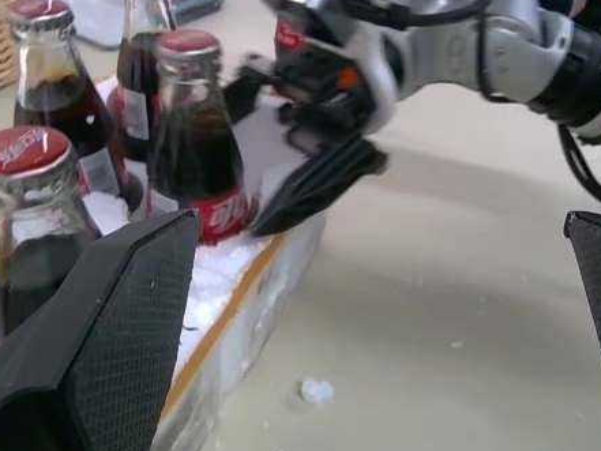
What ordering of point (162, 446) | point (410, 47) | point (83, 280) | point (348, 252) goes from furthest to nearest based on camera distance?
point (348, 252), point (410, 47), point (162, 446), point (83, 280)

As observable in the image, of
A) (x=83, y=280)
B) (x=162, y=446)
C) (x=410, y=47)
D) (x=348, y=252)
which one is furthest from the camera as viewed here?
(x=348, y=252)

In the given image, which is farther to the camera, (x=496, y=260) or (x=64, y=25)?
(x=496, y=260)

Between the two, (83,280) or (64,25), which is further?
(64,25)

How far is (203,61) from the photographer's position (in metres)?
0.226

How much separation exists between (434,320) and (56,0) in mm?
281

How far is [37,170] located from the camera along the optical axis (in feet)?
0.530

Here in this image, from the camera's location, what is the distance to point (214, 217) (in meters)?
0.260

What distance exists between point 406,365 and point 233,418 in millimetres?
105

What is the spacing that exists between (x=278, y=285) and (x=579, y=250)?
22.3 cm

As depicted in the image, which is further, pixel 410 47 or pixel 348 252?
pixel 348 252

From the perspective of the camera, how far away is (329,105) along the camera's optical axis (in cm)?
27.1

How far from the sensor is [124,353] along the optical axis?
0.072 m

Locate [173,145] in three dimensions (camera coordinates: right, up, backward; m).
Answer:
(-0.057, 0.037, -0.245)

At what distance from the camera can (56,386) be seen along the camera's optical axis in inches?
2.30

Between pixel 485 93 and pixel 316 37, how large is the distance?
105 mm

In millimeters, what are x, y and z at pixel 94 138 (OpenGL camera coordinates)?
(-106, 45, -281)

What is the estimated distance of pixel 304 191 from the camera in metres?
0.254

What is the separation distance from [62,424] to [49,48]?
235 mm

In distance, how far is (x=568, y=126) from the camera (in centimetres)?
31.7

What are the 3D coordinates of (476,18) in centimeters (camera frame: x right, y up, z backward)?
(9.4, 11.1, -27.5)

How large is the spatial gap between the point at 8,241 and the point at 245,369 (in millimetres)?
164

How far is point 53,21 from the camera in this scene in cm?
24.5
